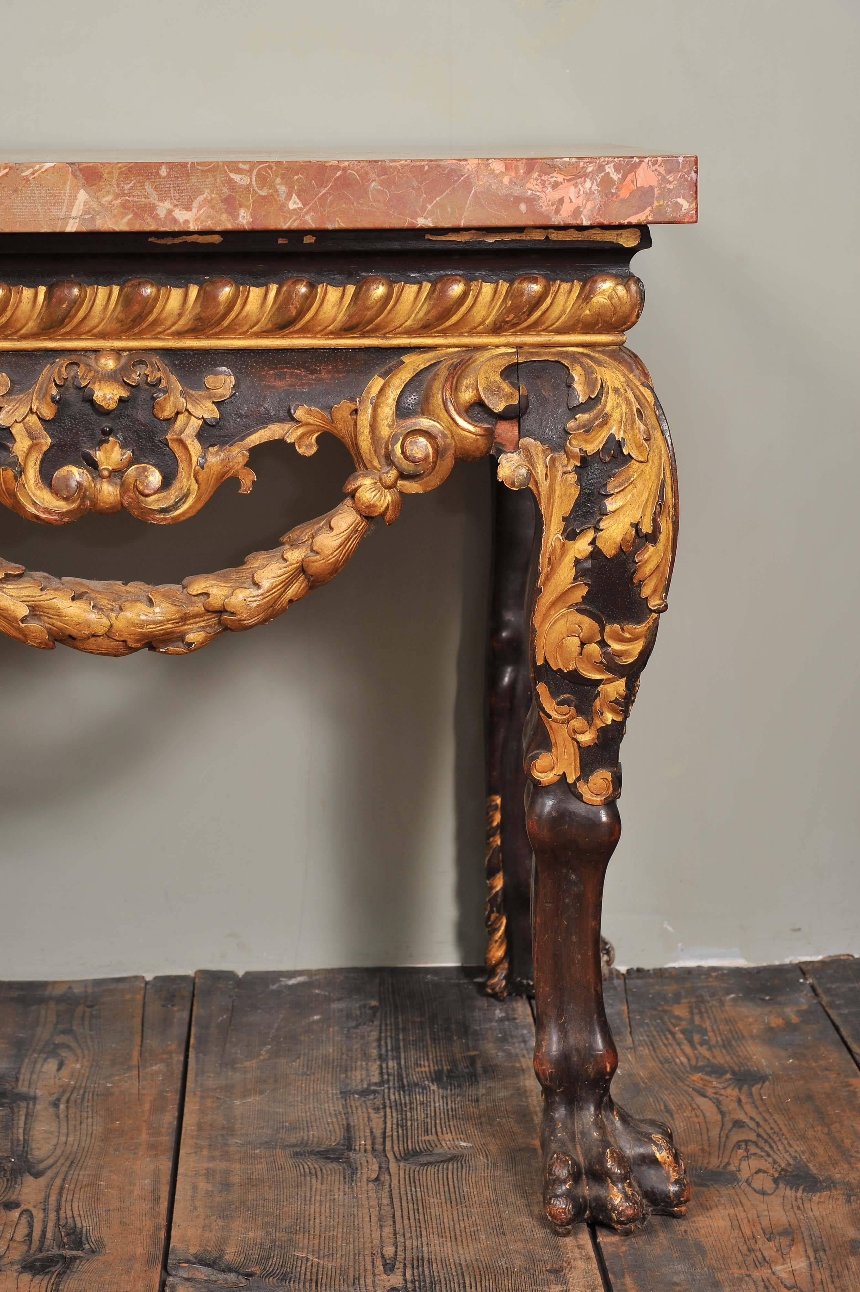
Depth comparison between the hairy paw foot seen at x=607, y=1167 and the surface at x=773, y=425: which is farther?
The surface at x=773, y=425
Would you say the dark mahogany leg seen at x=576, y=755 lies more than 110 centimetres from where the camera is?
Yep
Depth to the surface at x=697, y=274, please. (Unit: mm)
1984 millimetres
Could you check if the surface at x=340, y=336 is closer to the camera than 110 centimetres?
Nope
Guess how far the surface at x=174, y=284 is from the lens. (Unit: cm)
150.3 centimetres
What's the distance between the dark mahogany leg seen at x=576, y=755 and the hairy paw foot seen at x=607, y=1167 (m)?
0.342 metres
